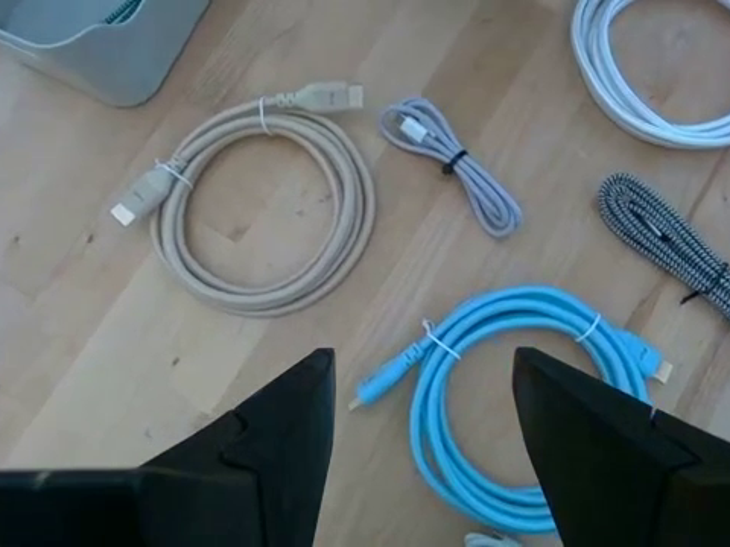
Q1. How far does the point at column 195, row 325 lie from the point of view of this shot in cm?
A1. 31.5

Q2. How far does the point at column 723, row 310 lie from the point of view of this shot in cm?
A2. 28.8

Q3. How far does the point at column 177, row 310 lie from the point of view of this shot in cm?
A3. 31.8

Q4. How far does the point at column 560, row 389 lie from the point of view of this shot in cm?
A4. 8.2

